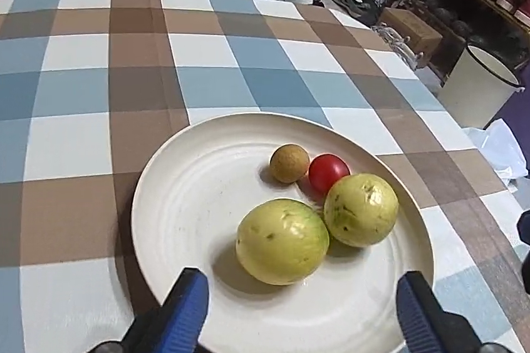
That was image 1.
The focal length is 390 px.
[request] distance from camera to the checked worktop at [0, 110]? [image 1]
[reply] 10.0 inches.
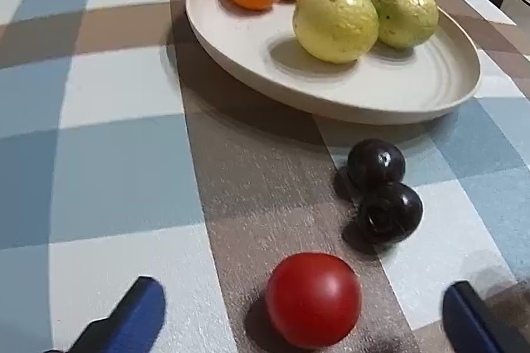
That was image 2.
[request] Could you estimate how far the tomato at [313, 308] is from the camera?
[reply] 4.7 inches.
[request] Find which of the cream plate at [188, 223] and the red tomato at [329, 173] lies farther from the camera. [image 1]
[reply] The red tomato.
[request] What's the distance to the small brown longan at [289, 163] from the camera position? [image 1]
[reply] 11.5 inches.
